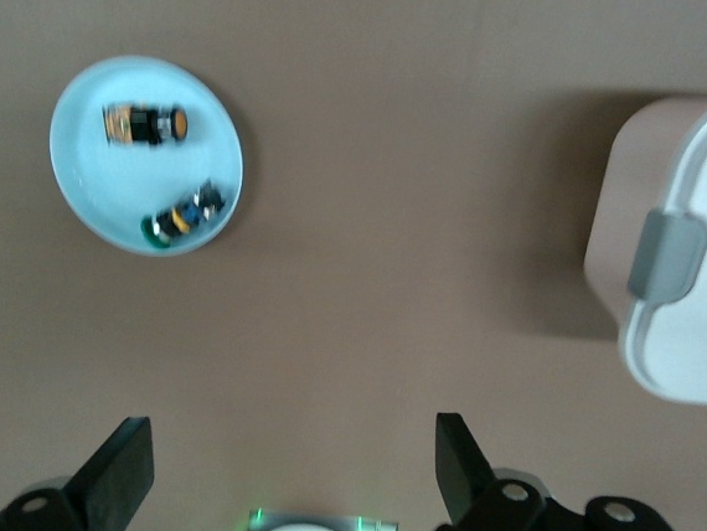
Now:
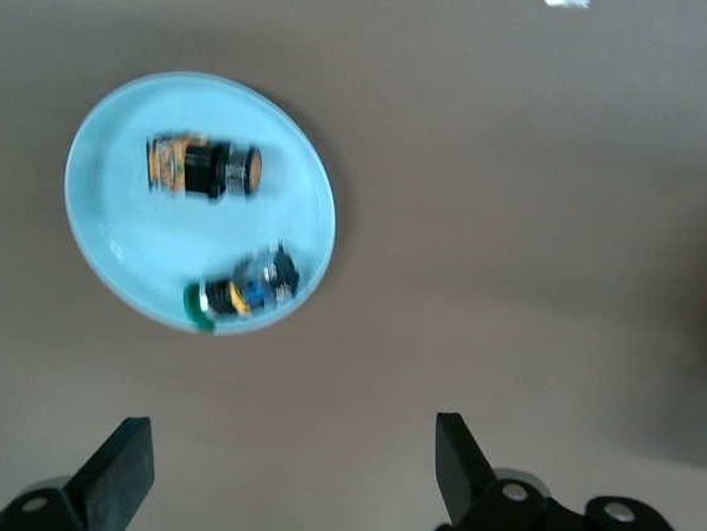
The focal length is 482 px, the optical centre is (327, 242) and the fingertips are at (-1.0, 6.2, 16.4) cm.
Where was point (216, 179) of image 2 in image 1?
[152, 130]
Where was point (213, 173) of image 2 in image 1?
[150, 126]
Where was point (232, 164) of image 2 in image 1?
[162, 118]
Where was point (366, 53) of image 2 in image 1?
[250, 34]
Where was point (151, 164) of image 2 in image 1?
[107, 125]
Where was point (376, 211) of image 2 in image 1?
[274, 149]
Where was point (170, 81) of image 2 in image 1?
[117, 66]
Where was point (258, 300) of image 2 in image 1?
[193, 219]
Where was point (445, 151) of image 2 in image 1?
[314, 99]
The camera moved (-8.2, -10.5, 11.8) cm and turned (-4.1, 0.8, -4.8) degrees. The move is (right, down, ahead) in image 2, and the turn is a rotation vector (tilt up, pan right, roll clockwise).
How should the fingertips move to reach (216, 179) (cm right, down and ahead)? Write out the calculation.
In image 1: (152, 130)
Lens distortion: small
Corrected for the turn = (152, 130) rotated by (4.1, -0.8, 4.8) degrees = (152, 77)
Shift in y = 77 - 179 = -102 px
Pixels from centre = 77 - 242 = -165 px
Depth = (focal length * move down - pixels from centre * move ahead) / shift = (482 * (-10.5) - (-165) * 11.8) / (-102) = (-5061 - (-1947)) / (-102) = -3114 / (-102) = 30.5 cm
Right of the camera = (x - centre x) * depth / focal length = (216 - 327) * 30.5 / 482 = -7.0 cm
Down from the camera = (y - centre y) * depth / focal length = (179 - 242) * 30.5 / 482 = -4.0 cm
From the fingertips = (right, down, depth) - fingertips = (-7.0, -4.0, 30.5) - (-1.0, 6.2, 16.4) = (-6.0, -10.2, 14.1) cm
Would the fingertips close on that exact spot? no
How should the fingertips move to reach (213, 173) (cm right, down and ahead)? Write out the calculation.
In image 1: (150, 126)
Lens distortion: small
Corrected for the turn = (150, 126) rotated by (4.1, -0.8, 4.8) degrees = (151, 73)
Shift in y = 73 - 173 = -100 px
Pixels from centre = 73 - 242 = -169 px
Depth = (focal length * move down - pixels from centre * move ahead) / shift = (482 * (-10.5) - (-169) * 11.8) / (-100) = (-5061 - (-1994.2)) / (-100) = -3066.8 / (-100) = 30.7 cm
Right of the camera = (x - centre x) * depth / focal length = (213 - 327) * 30.7 / 482 = -7.3 cm
Down from the camera = (y - centre y) * depth / focal length = (173 - 242) * 30.7 / 482 = -4.4 cm
From the fingertips = (right, down, depth) - fingertips = (-7.3, -4.4, 30.7) - (-1.0, 6.2, 16.4) = (-6.3, -10.6, 14.3) cm
Would the fingertips close on that exact spot? no
